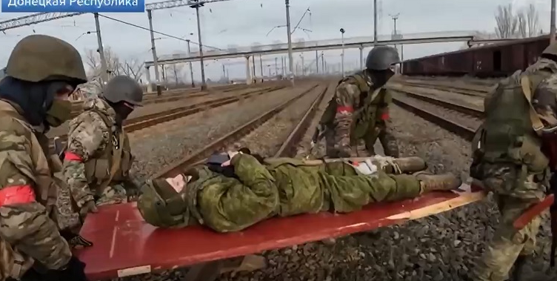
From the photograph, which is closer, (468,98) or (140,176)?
(140,176)

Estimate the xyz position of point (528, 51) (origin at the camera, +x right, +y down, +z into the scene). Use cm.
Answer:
(1193, -425, 2302)

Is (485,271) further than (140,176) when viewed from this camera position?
No

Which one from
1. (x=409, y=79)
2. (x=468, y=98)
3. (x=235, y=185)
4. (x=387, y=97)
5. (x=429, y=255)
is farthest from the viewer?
(x=409, y=79)

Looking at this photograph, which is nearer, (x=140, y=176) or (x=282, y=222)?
(x=282, y=222)

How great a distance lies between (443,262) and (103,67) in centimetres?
2060

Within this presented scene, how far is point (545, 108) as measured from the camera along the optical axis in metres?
2.93

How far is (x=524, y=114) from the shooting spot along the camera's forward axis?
3.03 meters

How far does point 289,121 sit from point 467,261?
1110 cm

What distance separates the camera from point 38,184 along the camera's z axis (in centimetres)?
215

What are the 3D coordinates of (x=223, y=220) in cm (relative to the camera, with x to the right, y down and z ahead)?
(-33, 47, 281)

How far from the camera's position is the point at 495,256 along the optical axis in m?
3.16

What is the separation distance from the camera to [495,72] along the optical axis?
2796cm

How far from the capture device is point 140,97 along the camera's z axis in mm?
4030

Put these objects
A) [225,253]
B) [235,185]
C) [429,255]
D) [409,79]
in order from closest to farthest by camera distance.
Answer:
[225,253] < [235,185] < [429,255] < [409,79]

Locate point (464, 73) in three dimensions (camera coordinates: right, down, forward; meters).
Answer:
(13.81, -4.97, 35.77)

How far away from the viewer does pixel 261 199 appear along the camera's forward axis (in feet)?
9.40

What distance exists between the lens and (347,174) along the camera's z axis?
3.33 meters

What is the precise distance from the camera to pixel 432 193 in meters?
3.49

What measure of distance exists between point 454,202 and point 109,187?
2.79 meters

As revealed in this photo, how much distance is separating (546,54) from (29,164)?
10.1ft

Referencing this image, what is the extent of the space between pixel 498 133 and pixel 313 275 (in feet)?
5.81

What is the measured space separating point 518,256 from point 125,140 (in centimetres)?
324
